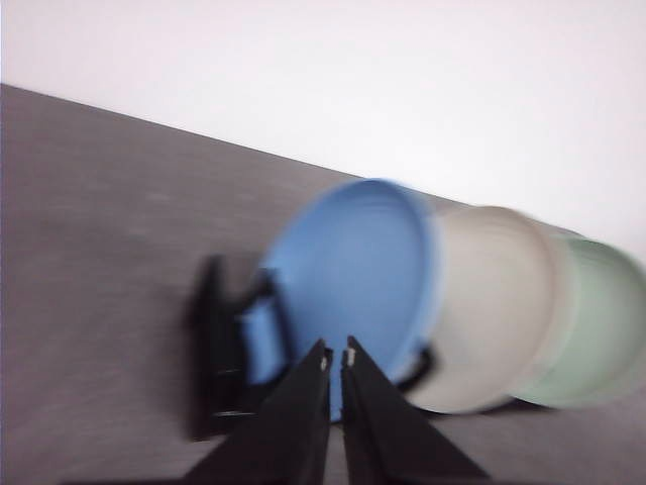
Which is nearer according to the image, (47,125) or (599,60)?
(47,125)

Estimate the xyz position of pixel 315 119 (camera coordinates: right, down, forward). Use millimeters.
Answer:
(-33, -196, 736)

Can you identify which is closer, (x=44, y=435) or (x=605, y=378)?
(x=44, y=435)

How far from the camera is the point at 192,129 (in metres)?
0.702

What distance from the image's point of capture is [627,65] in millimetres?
796

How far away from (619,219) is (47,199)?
1084 mm

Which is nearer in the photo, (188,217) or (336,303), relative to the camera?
(336,303)

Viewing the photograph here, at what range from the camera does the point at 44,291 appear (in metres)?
0.382

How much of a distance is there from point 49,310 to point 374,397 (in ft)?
1.196

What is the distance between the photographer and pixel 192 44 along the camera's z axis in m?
0.628

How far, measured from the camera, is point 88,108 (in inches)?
25.38

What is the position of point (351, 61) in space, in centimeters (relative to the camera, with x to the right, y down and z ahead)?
(2.4, -27.0, 68.8)

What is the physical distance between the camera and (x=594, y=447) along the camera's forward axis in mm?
508

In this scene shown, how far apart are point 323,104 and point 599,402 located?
564mm

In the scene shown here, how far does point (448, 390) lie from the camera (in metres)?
0.421

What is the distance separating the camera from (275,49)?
65.3 cm

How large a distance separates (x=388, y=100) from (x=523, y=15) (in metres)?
0.233

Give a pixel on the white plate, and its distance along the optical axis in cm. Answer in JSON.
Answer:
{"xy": [495, 304], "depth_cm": 43.9}
